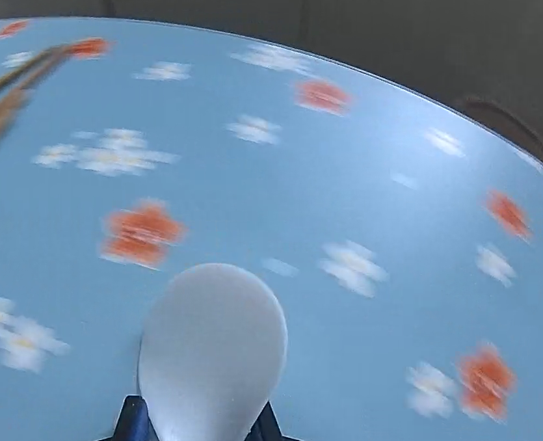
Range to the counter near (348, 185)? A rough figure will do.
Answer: The depth is 18 centimeters.
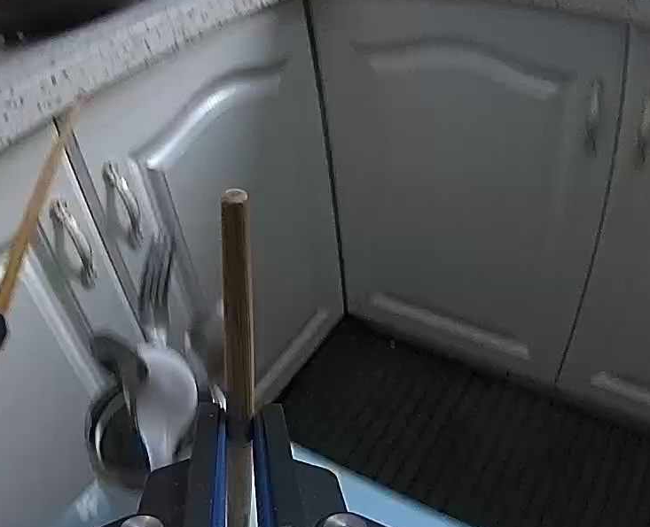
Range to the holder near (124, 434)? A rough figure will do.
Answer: The depth is 30 centimeters.
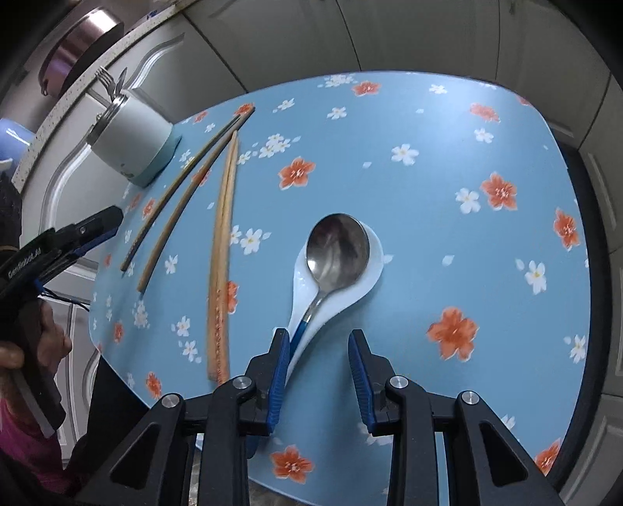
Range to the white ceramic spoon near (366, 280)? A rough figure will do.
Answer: The depth is 13 centimeters.
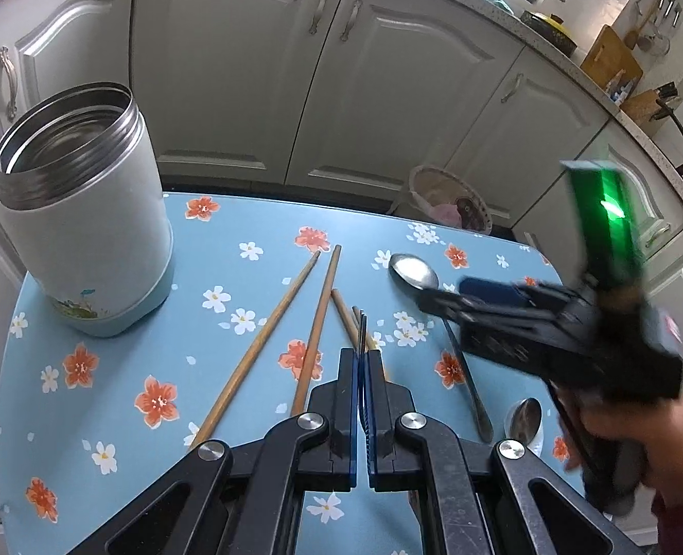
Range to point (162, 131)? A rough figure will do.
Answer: The depth is 69 centimeters.
